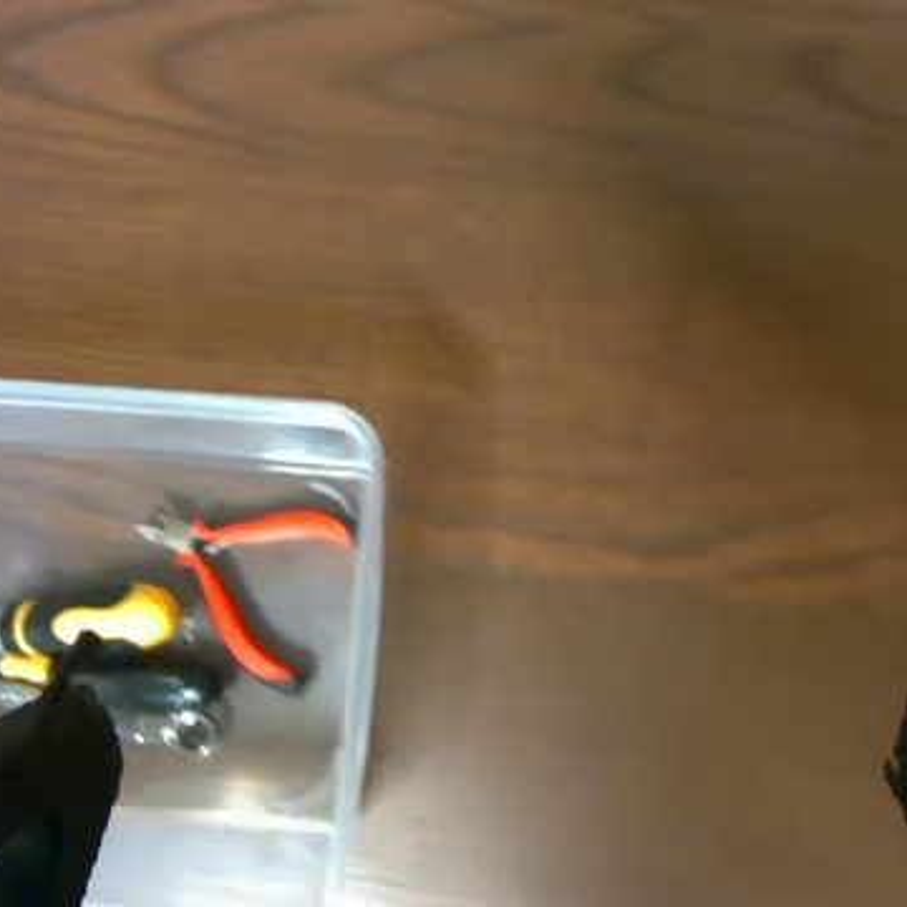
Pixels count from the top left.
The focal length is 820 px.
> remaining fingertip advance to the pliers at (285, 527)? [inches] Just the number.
10.0
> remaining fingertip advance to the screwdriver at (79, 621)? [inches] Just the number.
8.6
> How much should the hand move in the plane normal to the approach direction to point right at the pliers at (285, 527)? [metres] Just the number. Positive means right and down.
[-0.100, 0.118]
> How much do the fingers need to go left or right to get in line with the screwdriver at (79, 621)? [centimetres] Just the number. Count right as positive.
-18.4
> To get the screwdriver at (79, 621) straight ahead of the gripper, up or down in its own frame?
down
